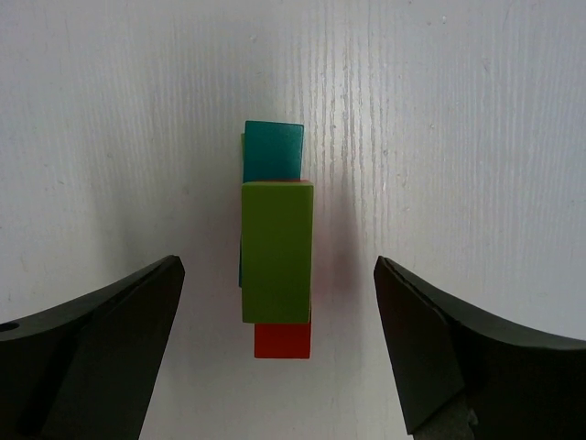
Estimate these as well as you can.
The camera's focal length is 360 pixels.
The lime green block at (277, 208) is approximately 0.9 inches in width.
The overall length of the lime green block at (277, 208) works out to 2.0 inches.
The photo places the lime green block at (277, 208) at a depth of 4.7 inches.
